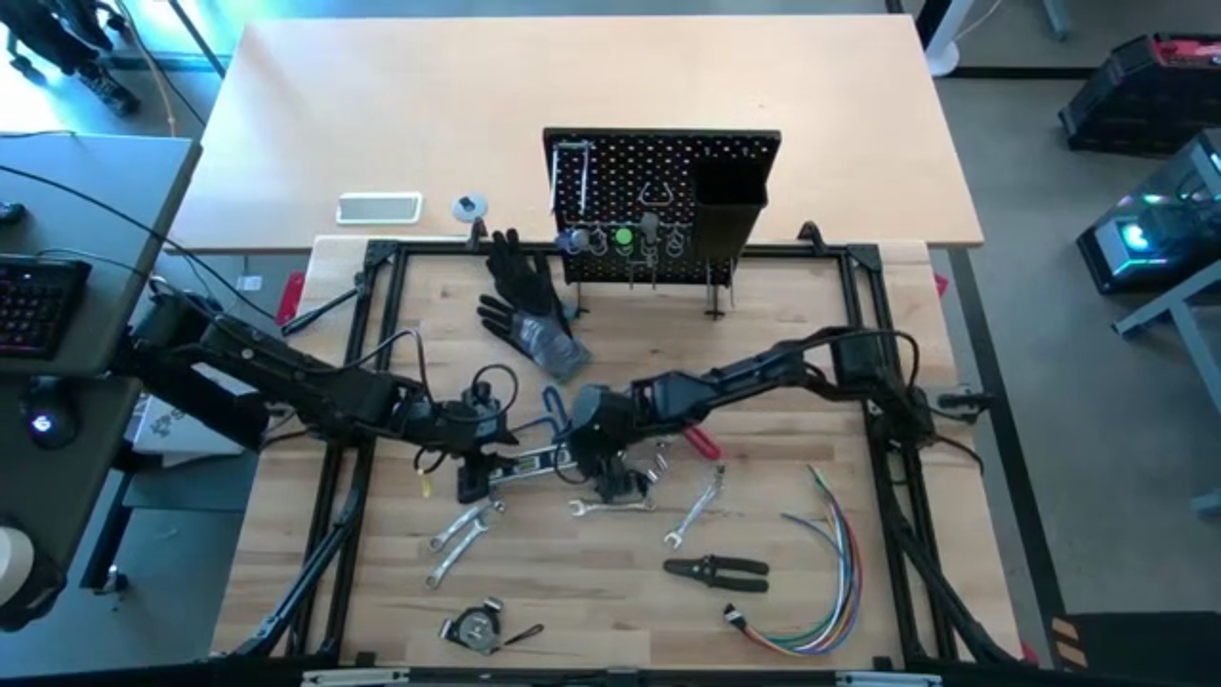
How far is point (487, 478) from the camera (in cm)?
86.0
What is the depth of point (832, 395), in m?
0.724
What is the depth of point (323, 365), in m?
0.757
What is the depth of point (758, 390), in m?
0.762
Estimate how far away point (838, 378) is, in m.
0.726
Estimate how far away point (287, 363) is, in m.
0.734
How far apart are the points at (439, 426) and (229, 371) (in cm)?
28.9
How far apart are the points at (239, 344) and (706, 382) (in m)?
0.571
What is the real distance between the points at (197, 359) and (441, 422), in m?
0.293
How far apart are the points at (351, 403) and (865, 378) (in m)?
0.625
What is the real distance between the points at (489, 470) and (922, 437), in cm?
64.4
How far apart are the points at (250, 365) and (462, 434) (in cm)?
26.0
